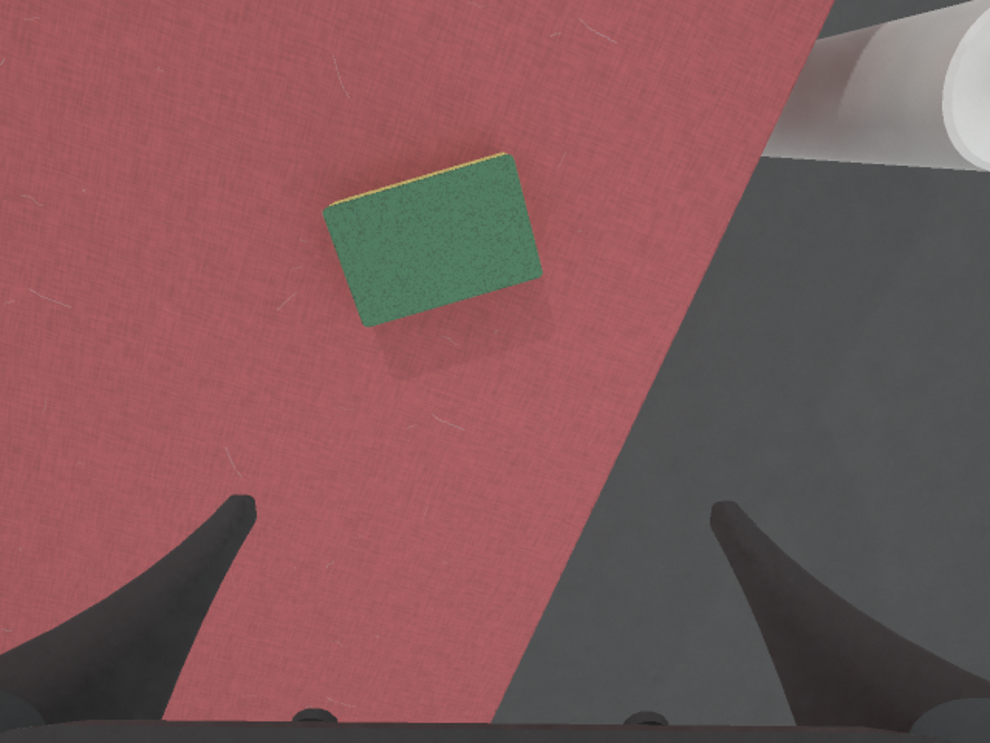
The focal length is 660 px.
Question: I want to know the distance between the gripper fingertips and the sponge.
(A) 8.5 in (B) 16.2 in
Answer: (A)

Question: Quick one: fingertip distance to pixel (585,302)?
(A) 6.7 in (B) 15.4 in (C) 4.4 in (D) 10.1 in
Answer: (D)

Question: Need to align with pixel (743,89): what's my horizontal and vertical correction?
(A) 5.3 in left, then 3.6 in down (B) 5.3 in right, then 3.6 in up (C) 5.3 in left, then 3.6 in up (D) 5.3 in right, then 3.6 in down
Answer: (B)

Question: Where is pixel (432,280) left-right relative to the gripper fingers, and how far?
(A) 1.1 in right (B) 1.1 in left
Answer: (B)

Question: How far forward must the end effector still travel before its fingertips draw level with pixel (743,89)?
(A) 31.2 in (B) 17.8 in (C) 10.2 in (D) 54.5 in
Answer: (C)

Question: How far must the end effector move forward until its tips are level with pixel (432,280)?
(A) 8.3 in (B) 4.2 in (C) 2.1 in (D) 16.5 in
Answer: (A)

